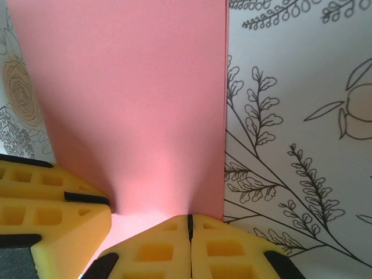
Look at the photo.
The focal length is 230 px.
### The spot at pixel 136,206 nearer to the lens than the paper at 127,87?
No

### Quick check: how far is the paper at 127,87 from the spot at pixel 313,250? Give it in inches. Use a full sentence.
The paper at 127,87 and the spot at pixel 313,250 are 3.3 in apart.

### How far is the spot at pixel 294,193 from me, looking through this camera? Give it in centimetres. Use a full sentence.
Looking through the camera, the spot at pixel 294,193 is about 6.8 cm away.

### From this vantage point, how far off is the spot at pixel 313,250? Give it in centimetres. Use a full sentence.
The camera sees the spot at pixel 313,250 at a depth of 7.1 cm.

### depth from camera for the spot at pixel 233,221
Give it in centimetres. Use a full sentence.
The spot at pixel 233,221 sits 8.3 cm from the camera.

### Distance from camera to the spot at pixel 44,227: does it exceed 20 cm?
No

